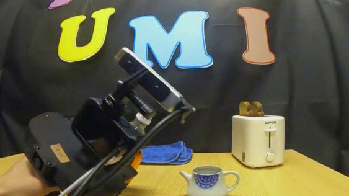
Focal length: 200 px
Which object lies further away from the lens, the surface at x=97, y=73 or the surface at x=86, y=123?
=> surface at x=97, y=73
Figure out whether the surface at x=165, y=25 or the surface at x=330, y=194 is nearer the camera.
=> surface at x=330, y=194
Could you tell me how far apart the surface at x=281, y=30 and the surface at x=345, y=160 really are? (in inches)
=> 26.5
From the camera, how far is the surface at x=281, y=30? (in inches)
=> 29.9
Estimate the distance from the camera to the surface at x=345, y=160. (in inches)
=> 19.0
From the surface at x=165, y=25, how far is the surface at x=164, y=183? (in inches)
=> 27.6
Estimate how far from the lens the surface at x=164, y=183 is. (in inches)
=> 16.6
